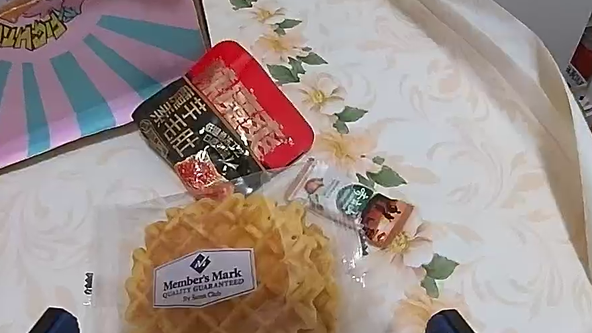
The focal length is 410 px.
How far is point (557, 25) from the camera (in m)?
0.628
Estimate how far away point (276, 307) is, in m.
0.141
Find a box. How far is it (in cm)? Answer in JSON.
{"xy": [37, 43], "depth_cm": 17.5}
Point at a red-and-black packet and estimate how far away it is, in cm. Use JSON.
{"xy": [223, 122], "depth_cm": 20.0}
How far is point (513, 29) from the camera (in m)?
0.190
